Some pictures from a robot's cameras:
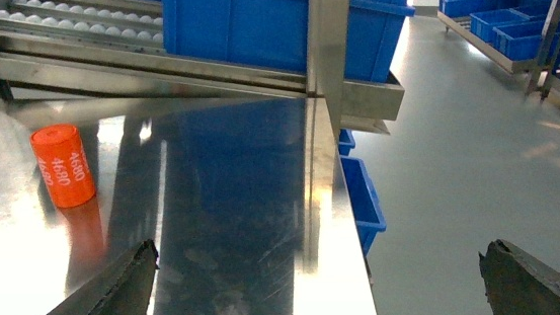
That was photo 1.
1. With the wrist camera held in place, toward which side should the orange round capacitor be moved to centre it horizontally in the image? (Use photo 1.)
right
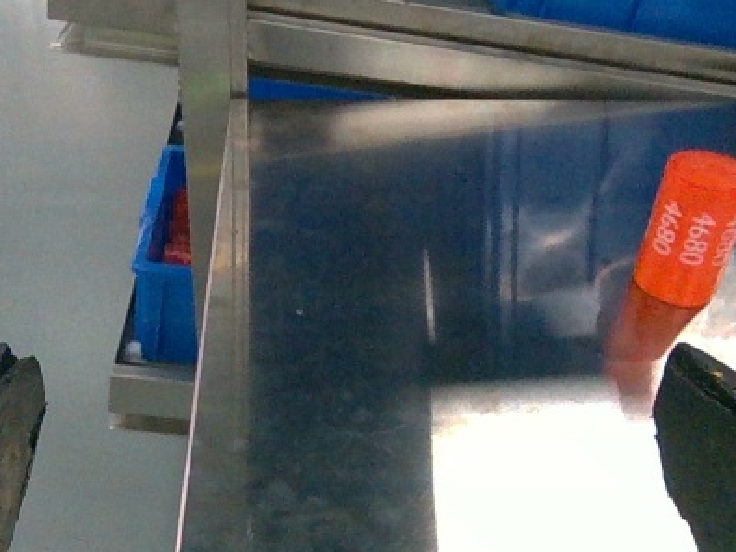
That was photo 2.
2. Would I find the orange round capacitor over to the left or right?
right
